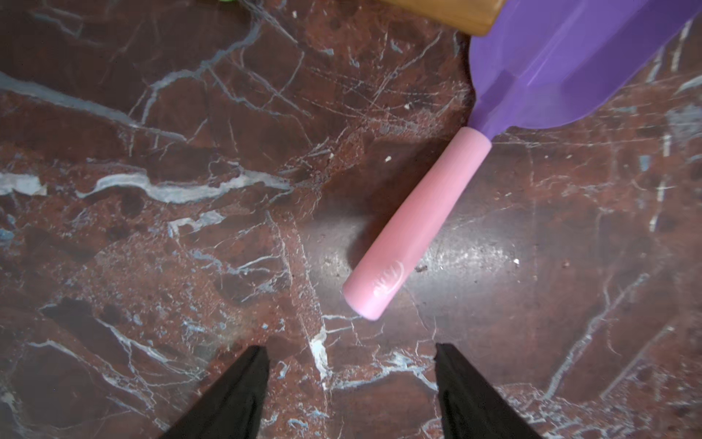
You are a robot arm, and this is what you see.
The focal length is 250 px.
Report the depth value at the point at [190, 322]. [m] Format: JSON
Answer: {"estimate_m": 0.170}
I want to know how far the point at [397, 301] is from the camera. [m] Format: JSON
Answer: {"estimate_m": 0.160}
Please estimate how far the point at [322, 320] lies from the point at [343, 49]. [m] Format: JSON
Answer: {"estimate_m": 0.149}
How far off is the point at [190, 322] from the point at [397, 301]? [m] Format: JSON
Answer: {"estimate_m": 0.142}
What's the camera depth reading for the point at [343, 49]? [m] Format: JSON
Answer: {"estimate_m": 0.118}
